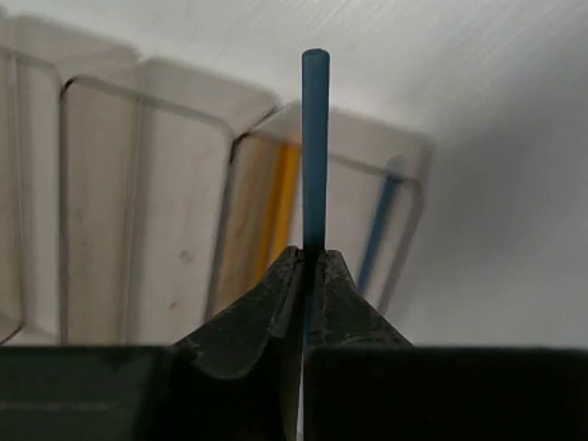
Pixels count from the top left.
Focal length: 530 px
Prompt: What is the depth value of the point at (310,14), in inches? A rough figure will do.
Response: 9 inches.

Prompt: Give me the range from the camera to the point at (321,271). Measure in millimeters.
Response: 122 millimeters.

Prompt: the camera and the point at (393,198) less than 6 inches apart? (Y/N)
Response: N.

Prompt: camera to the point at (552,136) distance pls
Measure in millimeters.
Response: 228 millimeters.

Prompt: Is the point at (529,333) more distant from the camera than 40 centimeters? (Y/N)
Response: N.

